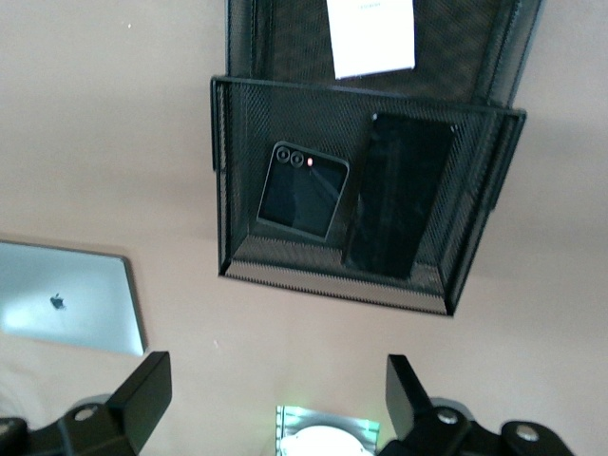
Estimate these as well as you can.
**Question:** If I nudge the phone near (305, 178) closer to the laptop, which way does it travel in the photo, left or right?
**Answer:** left

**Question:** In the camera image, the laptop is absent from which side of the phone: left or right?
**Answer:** right

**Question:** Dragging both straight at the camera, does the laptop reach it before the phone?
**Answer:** no

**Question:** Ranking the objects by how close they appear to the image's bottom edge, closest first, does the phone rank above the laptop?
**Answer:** no

